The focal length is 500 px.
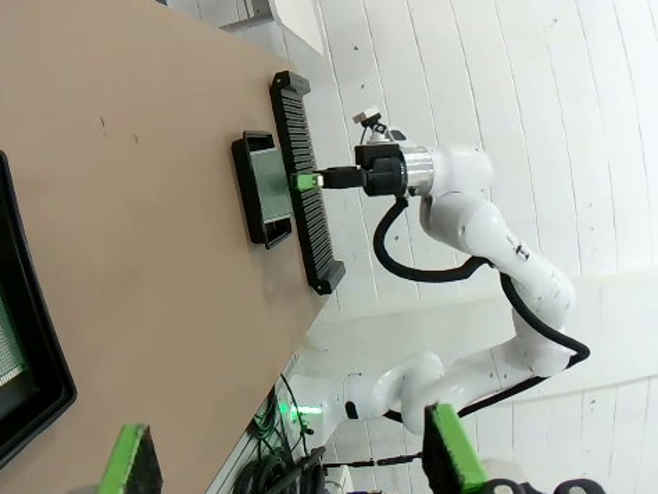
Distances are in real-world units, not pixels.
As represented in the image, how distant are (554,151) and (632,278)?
0.668 m

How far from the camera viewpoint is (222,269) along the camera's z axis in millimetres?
672

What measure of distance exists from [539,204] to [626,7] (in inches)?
40.45

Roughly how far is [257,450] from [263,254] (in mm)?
463

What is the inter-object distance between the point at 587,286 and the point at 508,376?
1293 millimetres

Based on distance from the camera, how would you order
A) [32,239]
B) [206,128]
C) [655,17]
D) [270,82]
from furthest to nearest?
[655,17] > [270,82] > [206,128] > [32,239]

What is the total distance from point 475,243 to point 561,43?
5.394 ft

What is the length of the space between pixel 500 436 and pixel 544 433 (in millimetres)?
233

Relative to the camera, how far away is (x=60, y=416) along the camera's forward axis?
334 millimetres

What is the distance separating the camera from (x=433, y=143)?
2122mm

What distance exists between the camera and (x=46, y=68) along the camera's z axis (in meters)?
0.372

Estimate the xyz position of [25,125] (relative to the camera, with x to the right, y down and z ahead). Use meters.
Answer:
(-0.243, -0.101, 0.345)

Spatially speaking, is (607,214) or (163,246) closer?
(163,246)

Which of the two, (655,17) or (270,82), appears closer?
(270,82)

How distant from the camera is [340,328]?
7.570 feet

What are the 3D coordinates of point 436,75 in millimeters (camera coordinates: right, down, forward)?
(470, -744, 2062)

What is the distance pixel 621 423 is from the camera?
2.151 meters

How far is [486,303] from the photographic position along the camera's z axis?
84.69 inches

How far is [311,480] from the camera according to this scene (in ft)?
4.109

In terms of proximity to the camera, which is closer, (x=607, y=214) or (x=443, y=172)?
(x=443, y=172)

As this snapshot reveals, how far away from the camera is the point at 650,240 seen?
6.486ft

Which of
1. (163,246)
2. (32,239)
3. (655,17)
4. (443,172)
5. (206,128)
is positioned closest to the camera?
(32,239)

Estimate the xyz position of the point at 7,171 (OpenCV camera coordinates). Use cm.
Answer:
(-21.4, -5.3, 28.6)
